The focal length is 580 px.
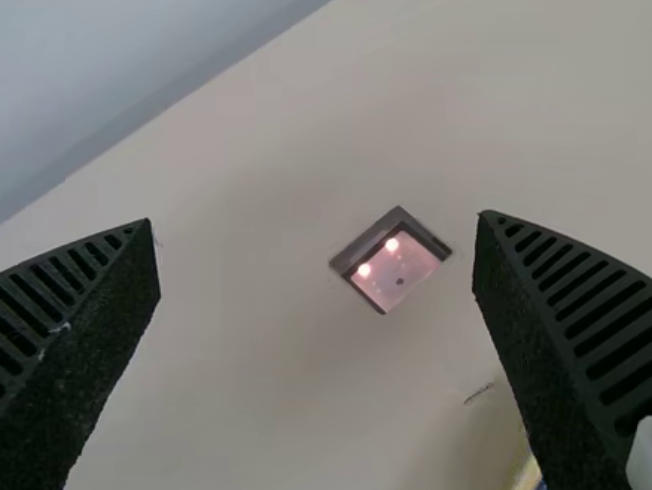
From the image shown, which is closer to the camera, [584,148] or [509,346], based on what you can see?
[509,346]

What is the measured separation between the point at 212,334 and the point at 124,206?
12.7cm

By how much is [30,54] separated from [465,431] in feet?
1.261

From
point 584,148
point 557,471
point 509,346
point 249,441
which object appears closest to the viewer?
point 557,471

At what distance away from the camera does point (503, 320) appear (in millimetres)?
115

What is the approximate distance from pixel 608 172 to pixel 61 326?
367mm

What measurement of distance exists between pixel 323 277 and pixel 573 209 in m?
0.167

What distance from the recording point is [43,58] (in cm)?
42.4

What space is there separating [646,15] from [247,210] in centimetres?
34.4

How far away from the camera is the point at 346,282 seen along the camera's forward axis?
0.366 m

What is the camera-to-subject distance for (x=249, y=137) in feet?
1.440

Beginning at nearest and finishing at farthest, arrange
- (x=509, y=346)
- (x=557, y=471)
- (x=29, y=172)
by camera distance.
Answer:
(x=557, y=471) < (x=509, y=346) < (x=29, y=172)

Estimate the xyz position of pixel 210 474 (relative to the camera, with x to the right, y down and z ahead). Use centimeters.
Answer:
(-6.2, 12.5, 32.0)

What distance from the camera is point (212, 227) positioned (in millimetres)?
402

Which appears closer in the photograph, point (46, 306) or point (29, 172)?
point (46, 306)

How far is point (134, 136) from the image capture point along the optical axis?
0.458 metres

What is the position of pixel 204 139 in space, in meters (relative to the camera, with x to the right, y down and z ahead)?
(-0.092, -0.081, 0.445)

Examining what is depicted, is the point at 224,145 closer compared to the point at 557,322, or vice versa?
the point at 557,322

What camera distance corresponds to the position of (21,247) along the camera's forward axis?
41.7 centimetres

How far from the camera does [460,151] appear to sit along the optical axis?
40.3 centimetres

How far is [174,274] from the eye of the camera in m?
0.388

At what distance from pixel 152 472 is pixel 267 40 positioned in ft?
1.216

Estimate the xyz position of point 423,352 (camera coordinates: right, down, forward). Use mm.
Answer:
(57, 62, 336)
